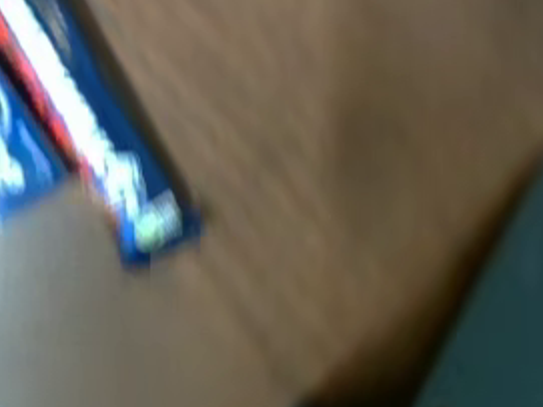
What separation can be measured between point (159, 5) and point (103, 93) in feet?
0.15

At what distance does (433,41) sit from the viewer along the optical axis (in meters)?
0.29

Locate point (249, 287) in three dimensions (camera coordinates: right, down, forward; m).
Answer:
(-0.010, 0.036, 0.283)

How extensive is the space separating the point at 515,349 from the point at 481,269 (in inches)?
2.03

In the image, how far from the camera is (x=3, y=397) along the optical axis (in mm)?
266

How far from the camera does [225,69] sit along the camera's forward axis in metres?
0.27

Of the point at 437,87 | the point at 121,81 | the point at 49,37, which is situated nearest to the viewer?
the point at 49,37

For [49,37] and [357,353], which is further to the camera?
[357,353]

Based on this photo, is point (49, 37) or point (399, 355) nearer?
point (49, 37)

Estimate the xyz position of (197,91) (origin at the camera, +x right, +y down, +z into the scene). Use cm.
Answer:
(-3.1, -4.6, 26.8)

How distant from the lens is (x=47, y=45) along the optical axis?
234 mm

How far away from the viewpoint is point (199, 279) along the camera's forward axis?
27.8 cm

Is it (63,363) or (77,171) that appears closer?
(77,171)

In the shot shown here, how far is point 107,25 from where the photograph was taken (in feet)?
0.85

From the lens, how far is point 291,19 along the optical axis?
0.897ft

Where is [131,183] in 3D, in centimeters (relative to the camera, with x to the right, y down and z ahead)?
(-5.4, -0.8, 24.8)

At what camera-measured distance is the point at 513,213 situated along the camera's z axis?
305 mm

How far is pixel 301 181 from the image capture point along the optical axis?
282mm

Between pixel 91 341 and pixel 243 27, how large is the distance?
14.7 cm

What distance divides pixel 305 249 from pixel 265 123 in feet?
0.19

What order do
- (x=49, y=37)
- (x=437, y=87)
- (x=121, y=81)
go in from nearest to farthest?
(x=49, y=37)
(x=121, y=81)
(x=437, y=87)

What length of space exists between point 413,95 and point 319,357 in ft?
0.40

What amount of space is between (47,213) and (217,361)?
0.319 ft
